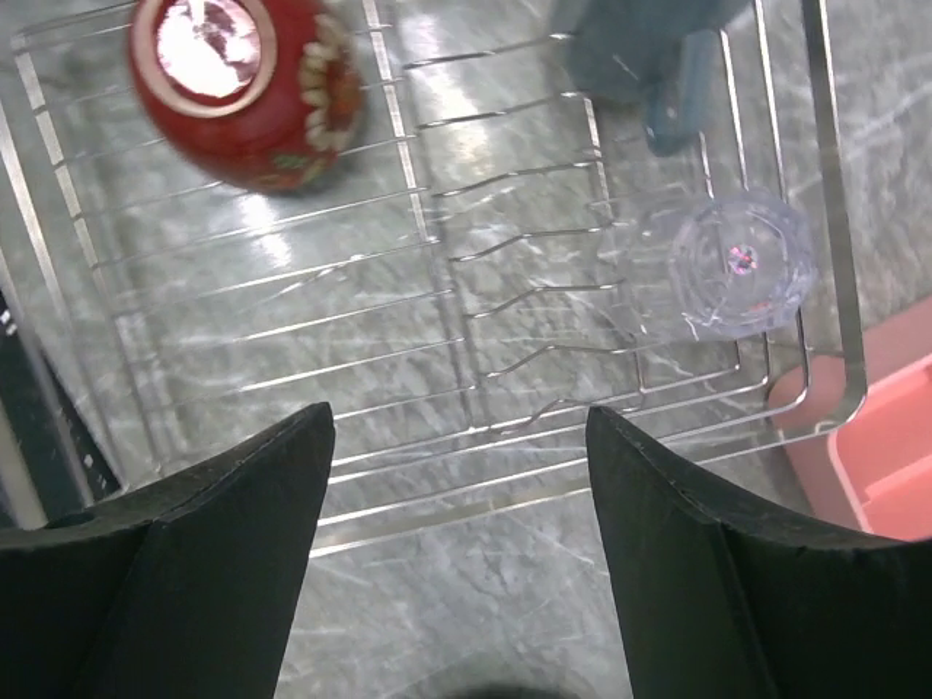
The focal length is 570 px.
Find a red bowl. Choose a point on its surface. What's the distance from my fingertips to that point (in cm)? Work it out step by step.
Where the fingertips would meet: pixel (456, 417), depth ~ 14.9 cm
Red bowl: pixel (251, 88), depth ~ 25.4 cm
Forward = object depth - fingertip depth = 25.4 - 14.9 = 10.5 cm
Right of the fingertips ~ -9.6 cm
Down from the fingertips ~ -13.4 cm
Total distance = sqrt(forward**2 + right**2 + down**2) = sqrt(10.5**2 + (-9.6)**2 + (-13.4)**2) = 19.5 cm
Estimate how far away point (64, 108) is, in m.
0.34
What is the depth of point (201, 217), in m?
0.35
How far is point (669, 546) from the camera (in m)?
0.08
